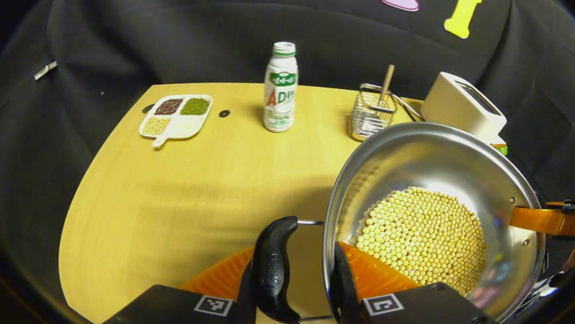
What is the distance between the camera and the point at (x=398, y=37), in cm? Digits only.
51.1
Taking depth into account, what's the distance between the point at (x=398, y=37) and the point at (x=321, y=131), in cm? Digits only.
47.4
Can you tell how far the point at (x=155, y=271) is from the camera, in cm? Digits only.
23.2
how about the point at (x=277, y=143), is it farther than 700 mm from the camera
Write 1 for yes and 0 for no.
0
